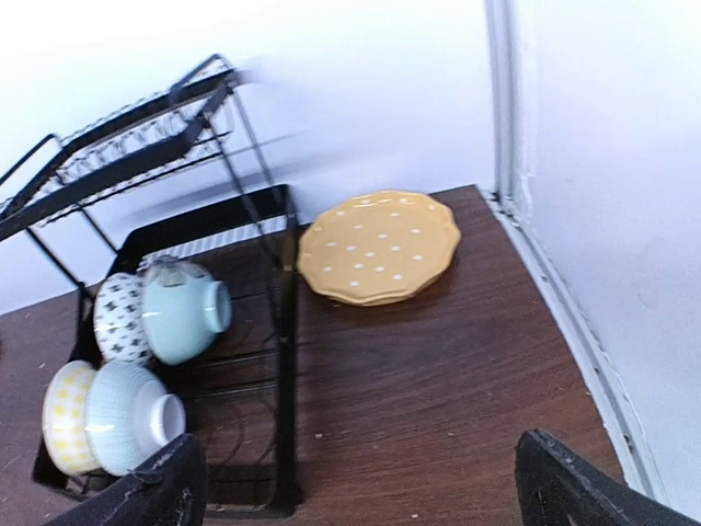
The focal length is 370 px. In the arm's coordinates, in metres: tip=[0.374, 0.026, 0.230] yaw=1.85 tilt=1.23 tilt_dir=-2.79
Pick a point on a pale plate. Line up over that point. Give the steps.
Pale plate: pixel (383, 246)
Going straight down, the gripper lands at: (420, 524)
Offset right in the image ≈ -0.010 m
Offset up in the image ≈ 0.303 m
Image right, in the arm's axes = (cos(yaw), sin(yaw)) = (cos(1.85), sin(1.85)) = (-0.276, 0.961)
Image up, in the arm's axes = (-sin(yaw), cos(yaw)) = (-0.961, -0.276)
Move = offset right × image right + offset up × image up = -0.010 × (-0.276, 0.961) + 0.303 × (-0.961, -0.276) = (-0.288, -0.093) m
Target = tip + move = (0.374, 0.026) + (-0.288, -0.093) = (0.086, -0.067) m
Length of the move = √((-0.288)² + (-0.093)²) = 0.303 m
Lined up before moving (within 0.02 m)? 0.303 ≥ 0.02, so no
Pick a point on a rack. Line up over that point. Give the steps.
Rack: pixel (237, 389)
Going straight down, the gripper lands at: (420, 524)
Offset right in the image ≈ -0.169 m
Offset up in the image ≈ 0.134 m
Image right, in the arm's axes = (cos(yaw), sin(yaw)) = (cos(1.85), sin(1.85)) = (-0.276, 0.961)
Image up, in the arm's axes = (-sin(yaw), cos(yaw)) = (-0.961, -0.276)
Move = offset right × image right + offset up × image up = -0.169 × (-0.276, 0.961) + 0.134 × (-0.961, -0.276) = (-0.082, -0.199) m
Target = tip + move = (0.374, 0.026) + (-0.082, -0.199) = (0.292, -0.173) m
Length of the move = √((-0.082)² + (-0.199)²) = 0.215 m
Lined up before moving (within 0.02 m)? 0.215 ≥ 0.02, so no
